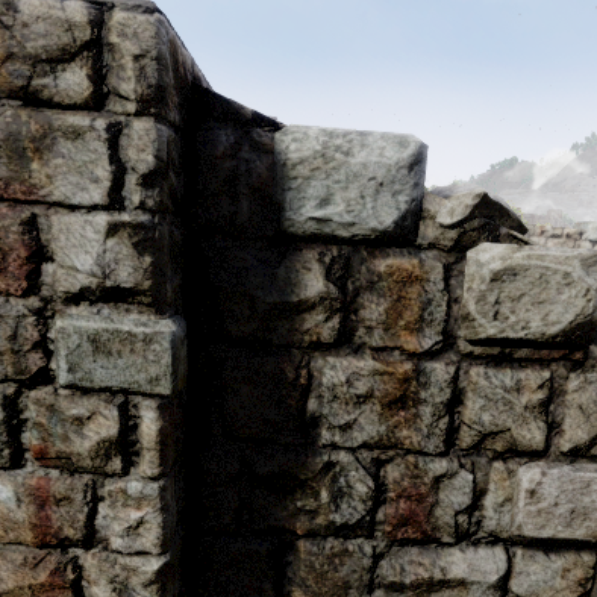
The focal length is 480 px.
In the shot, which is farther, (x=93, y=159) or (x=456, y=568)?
(x=456, y=568)

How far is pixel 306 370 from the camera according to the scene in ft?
7.25

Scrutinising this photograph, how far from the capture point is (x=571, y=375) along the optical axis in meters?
2.17

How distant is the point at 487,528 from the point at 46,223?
2.34 m

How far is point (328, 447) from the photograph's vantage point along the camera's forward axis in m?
2.25

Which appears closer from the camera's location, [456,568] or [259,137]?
[259,137]

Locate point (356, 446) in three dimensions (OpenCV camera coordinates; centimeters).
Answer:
(28, 70, 225)

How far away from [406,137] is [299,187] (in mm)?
495

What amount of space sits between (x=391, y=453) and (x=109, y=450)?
1.23 m

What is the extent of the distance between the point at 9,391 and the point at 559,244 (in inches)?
472

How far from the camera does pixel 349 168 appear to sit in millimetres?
2052

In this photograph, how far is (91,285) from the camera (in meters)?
1.79

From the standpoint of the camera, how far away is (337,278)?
7.06 ft

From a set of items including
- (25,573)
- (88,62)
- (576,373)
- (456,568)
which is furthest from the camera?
(456,568)

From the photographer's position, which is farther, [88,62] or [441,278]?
[441,278]

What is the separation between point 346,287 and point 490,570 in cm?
161

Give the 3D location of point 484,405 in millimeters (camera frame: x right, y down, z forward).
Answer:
(878, 505, 2200)

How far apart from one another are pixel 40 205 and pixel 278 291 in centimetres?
94

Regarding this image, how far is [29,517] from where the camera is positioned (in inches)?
75.4

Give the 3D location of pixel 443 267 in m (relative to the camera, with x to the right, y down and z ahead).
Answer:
(0.65, -0.13, 2.13)

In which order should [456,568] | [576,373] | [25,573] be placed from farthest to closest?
[456,568] > [576,373] > [25,573]

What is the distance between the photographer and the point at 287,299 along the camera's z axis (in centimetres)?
217

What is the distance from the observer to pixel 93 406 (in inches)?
72.8
